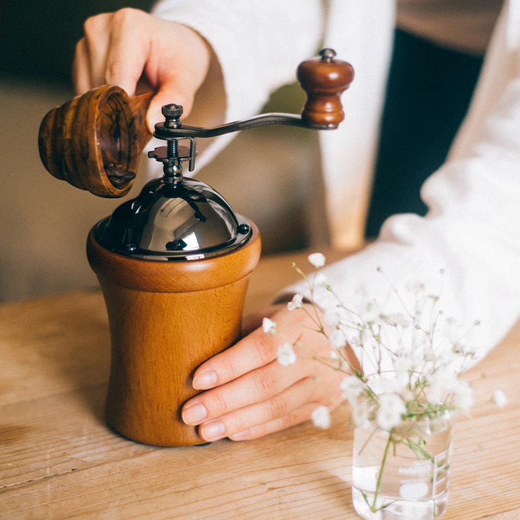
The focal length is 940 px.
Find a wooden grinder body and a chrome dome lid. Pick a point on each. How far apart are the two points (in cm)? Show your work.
Wooden grinder body: at (166, 332), depth: about 49.4 cm
Chrome dome lid: at (173, 223), depth: about 48.1 cm
Difference in the image plane: about 5.7 cm
Depth difference = 49.4 - 48.1 = 1.3 cm
Straight-line distance = sqrt(difference in the image plane^2 + depth difference^2) = sqrt(5.7^2 + 1.3^2) = 5.8 cm
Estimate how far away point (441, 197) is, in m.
0.628
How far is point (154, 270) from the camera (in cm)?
47.3
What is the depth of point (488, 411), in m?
0.560
